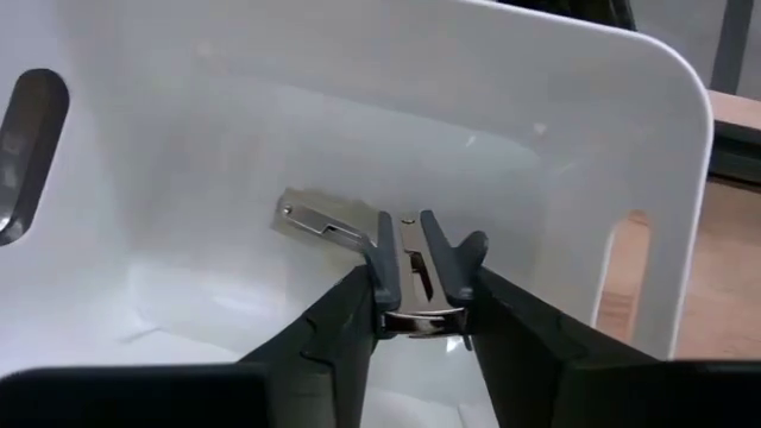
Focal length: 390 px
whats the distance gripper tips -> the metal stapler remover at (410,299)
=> About 1.3 cm
